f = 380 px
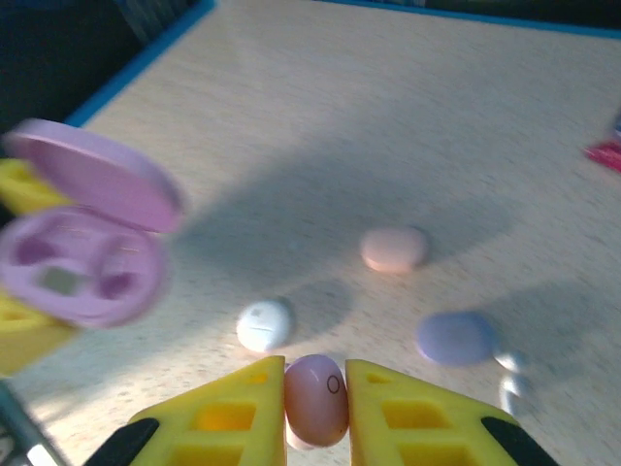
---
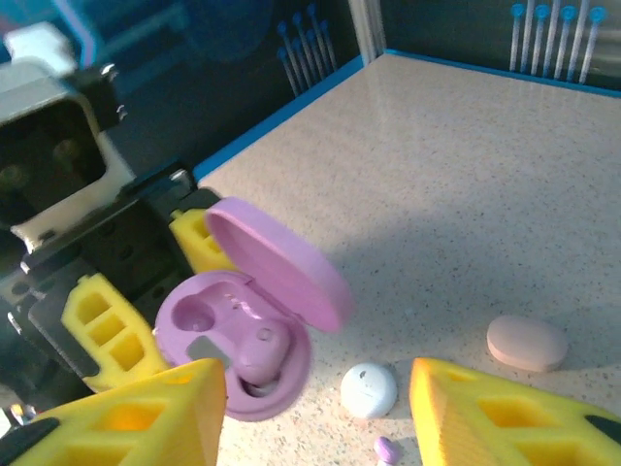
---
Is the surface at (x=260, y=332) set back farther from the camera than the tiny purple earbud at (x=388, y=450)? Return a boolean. false
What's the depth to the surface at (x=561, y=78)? 58.0 cm
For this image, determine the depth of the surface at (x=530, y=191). 44.5 cm
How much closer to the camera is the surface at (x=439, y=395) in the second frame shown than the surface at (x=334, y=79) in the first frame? 46.0 cm
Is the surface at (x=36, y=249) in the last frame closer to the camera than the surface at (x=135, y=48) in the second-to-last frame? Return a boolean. true
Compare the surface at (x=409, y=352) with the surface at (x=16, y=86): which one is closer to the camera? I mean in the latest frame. the surface at (x=16, y=86)
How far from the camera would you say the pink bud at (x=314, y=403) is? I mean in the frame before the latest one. 8.5 cm
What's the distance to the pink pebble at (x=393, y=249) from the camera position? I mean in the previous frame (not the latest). 34.9 cm
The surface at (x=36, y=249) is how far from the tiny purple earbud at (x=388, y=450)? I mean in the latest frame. 28.2 cm
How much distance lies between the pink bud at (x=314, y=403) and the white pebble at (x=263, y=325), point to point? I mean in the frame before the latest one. 26.6 cm
